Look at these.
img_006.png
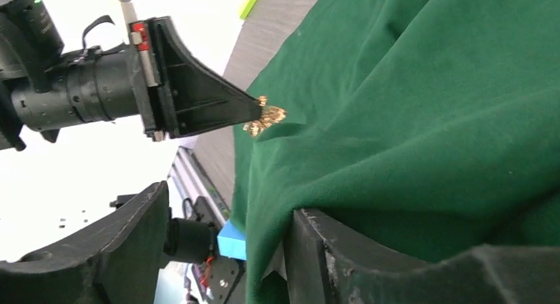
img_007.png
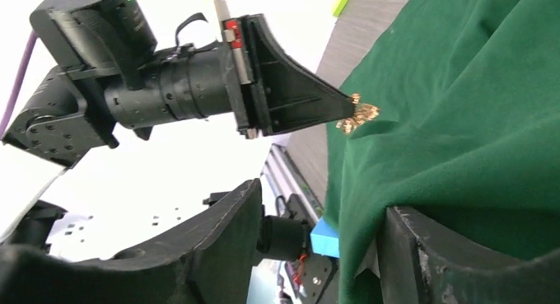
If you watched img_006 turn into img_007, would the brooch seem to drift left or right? Right
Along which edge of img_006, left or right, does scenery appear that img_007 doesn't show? Right
